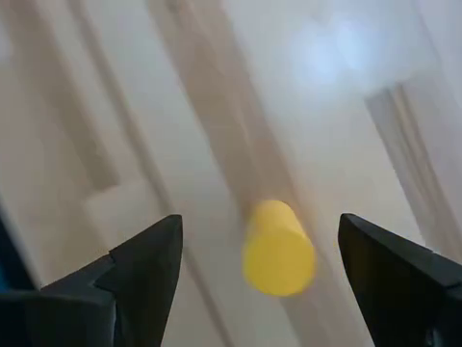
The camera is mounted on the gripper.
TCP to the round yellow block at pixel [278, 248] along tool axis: 6 mm.
